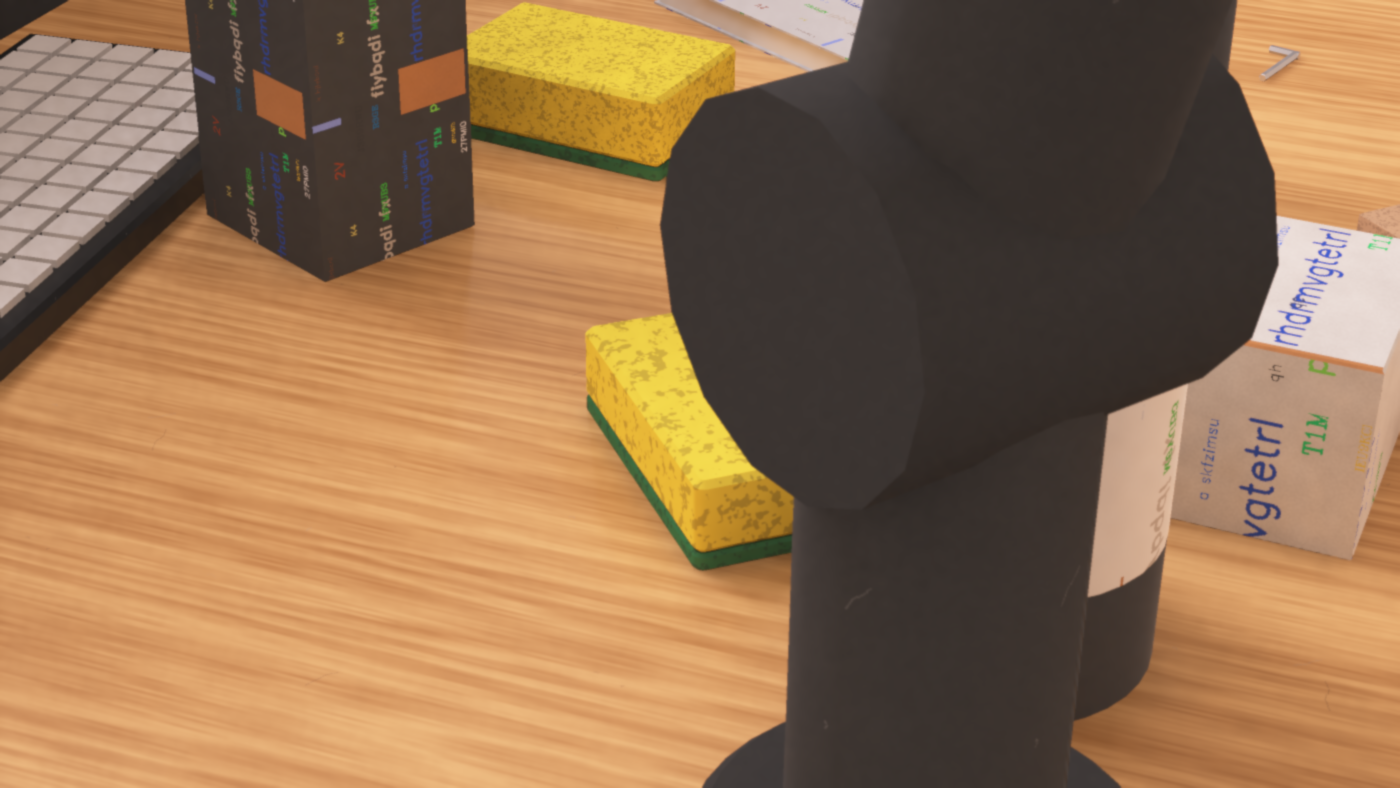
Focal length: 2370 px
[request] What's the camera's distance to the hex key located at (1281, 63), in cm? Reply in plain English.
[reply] Close to 102.3 cm.
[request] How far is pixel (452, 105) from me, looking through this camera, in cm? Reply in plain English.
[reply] It's roughly 85.2 cm from the lens.
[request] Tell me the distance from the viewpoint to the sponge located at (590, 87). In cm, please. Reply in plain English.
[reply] Looks like 91.3 cm.
